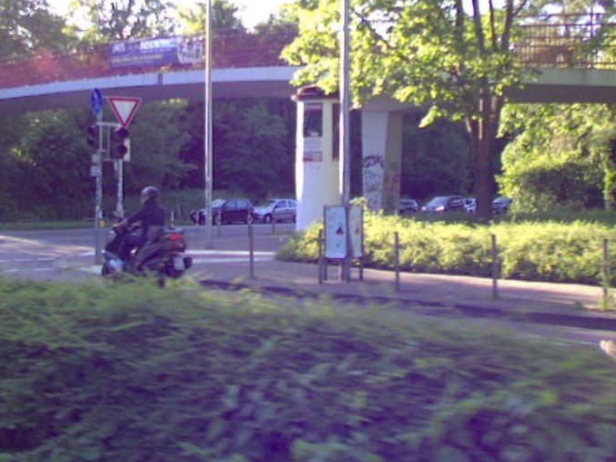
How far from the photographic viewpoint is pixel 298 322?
1203cm

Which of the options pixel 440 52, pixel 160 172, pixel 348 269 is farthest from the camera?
pixel 160 172

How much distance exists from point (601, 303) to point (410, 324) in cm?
331

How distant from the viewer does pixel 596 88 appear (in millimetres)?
21605

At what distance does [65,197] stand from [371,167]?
2406 centimetres

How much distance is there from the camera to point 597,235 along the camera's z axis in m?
16.5

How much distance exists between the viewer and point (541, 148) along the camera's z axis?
1422 inches

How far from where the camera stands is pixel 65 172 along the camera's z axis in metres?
47.0

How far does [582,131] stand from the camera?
33.5m

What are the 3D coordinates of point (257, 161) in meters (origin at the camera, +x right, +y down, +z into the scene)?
(-3.46, -4.57, 60.79)

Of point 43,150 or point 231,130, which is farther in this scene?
point 231,130

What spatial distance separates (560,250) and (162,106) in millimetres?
22209

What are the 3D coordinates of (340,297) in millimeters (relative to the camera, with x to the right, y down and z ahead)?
(468, 980, 14077)

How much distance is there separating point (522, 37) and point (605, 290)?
718 cm

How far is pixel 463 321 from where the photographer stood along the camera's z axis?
1239 centimetres

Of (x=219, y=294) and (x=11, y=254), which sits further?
(x=11, y=254)

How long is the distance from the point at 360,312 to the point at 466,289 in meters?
2.76

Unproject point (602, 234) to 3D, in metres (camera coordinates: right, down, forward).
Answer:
(5.10, 0.04, 16.23)

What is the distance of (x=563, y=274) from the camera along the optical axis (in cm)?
1529

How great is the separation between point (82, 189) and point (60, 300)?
33.8 meters

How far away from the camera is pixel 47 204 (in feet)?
153

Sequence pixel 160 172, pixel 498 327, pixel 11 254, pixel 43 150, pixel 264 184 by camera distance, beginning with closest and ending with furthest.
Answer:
1. pixel 498 327
2. pixel 11 254
3. pixel 43 150
4. pixel 160 172
5. pixel 264 184

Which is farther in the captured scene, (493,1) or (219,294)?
(493,1)
